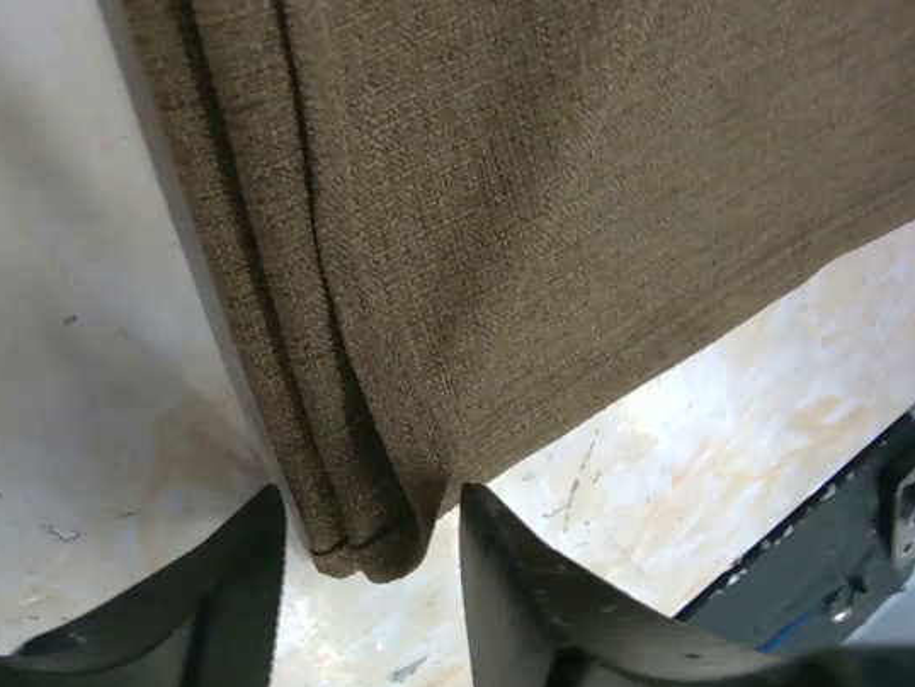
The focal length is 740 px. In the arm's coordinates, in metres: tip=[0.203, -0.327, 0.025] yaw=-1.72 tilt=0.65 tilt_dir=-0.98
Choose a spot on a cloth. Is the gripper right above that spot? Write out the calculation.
Cloth: at (511, 187)
Where the gripper would land: (359, 491)
Error right in the image ~ 0.034 m
Error up in the image ~ 0.059 m
Image right, in the arm's axes = (cos(yaw), sin(yaw)) = (cos(-1.72), sin(-1.72)) = (-0.149, -0.989)
Image up, in the arm's axes = (-sin(yaw), cos(yaw)) = (0.989, -0.149)
Move = error right * image right + error up * image up = 0.034 * (-0.149, -0.989) + 0.059 * (0.989, -0.149) = (0.053, -0.042) m
Goal = tip + move = (0.203, -0.327) + (0.053, -0.042) = (0.256, -0.369) m
Length of the move = sqrt(0.053**2 + (-0.042)**2) = 0.068 m
Lined up (within 0.02 m)? 0.068 >= 0.02, so no
